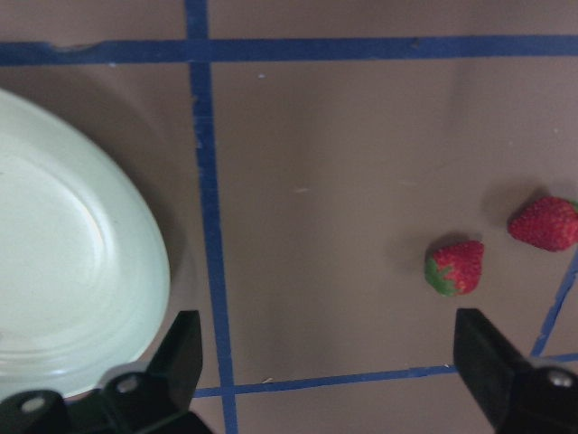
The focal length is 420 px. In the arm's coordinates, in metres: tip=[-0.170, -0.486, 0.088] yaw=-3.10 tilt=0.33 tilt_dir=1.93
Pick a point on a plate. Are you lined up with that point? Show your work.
Plate: pixel (72, 288)
Spot straight below the gripper: (302, 205)
Offset right in the picture ~ -0.133 m
Offset up in the picture ~ -0.040 m
Picture right, in the arm's axes = (cos(yaw), sin(yaw)) = (cos(-3.10), sin(-3.10)) = (-0.999, -0.042)
Picture up, in the arm's axes = (-sin(yaw), cos(yaw)) = (0.042, -0.999)
Move = offset right * picture right + offset up * picture up = -0.133 * (-0.999, -0.042) + (-0.040) * (0.042, -0.999) = (0.131, 0.046) m
New position = tip + move = (-0.170, -0.486) + (0.131, 0.046) = (-0.039, -0.440) m
Distance to move = sqrt(0.131**2 + 0.046**2) = 0.139 m
Lined up (within 0.02 m)? 0.139 >= 0.02, so no
